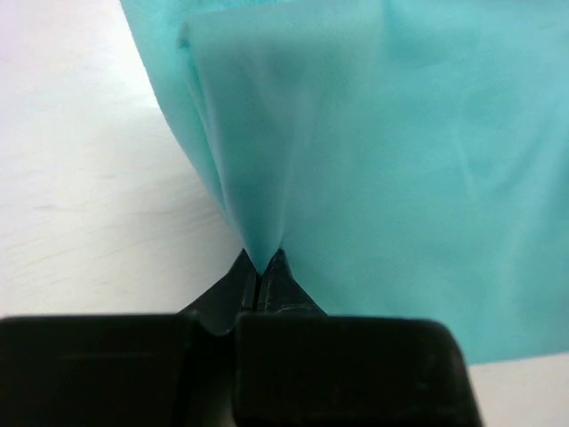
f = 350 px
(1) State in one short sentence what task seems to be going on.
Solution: A gripper seems to be handling a piece of turquoise fabric.
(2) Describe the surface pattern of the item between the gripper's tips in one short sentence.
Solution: It is plain turquoise with soft folds and creases.
(3) I want to know how far the point at (543, 394) is from the camera.
Solution: Maybe 243 millimetres.
(4) How much distance separates the camera from the point at (428, 49)?
Solution: Roughly 151 millimetres.
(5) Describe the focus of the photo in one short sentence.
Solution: The photo is soft and somewhat blurry.
(6) The cloth located at (427, 178): less than 200 millimetres from camera? Return a boolean.
Solution: true
